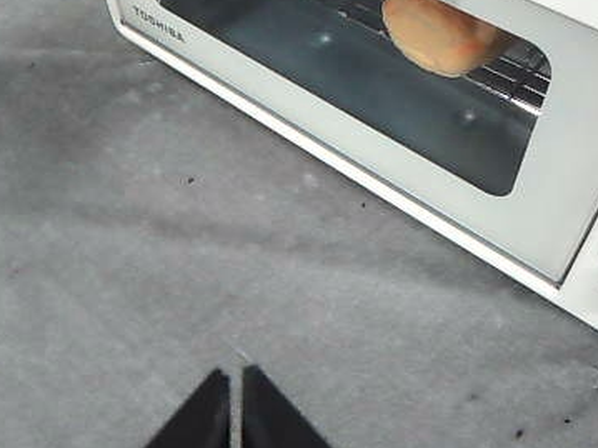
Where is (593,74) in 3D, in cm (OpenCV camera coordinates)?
(9.6, -4.9, 25.7)

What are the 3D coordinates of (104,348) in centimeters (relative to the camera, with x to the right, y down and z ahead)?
(-9.9, 6.4, 37.5)

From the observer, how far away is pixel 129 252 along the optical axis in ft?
1.33

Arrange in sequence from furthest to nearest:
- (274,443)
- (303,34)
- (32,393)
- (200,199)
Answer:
(303,34) → (200,199) → (32,393) → (274,443)

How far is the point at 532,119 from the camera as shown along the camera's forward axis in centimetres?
30.1

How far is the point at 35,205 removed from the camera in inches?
16.74

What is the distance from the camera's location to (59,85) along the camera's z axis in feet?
1.57

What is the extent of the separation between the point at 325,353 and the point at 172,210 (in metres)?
0.12

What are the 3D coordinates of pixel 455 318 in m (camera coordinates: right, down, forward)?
(0.077, 0.047, 0.382)

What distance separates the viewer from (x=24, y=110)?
1.533ft

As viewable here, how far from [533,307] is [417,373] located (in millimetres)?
69

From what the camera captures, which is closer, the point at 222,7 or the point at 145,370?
the point at 145,370

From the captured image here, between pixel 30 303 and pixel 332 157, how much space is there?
0.18 metres

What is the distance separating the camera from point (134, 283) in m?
0.40

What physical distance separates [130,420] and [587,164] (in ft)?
0.75

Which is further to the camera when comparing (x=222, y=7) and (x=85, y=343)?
(x=222, y=7)

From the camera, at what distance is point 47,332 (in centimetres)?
38.0

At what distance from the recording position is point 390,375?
1.201 feet

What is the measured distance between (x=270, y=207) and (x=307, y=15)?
5.38 inches

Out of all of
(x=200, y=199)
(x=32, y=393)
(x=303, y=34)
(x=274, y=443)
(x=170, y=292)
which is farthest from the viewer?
(x=303, y=34)

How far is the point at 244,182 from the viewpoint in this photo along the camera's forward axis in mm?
432

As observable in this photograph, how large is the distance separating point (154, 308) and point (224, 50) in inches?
5.74

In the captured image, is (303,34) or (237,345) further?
(303,34)
